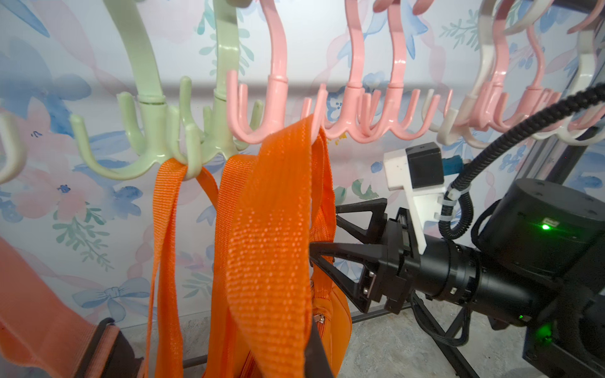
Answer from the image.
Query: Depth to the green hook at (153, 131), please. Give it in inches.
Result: 5.4 inches
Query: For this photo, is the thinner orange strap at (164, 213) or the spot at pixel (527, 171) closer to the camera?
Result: the thinner orange strap at (164, 213)
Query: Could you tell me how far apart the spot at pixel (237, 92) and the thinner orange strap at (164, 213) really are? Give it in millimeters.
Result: 81 millimeters
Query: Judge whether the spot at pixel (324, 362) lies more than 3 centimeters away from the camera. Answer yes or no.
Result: yes
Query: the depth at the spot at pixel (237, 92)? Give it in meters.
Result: 0.121 meters
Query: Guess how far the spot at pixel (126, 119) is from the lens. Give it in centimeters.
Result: 13.7 centimeters
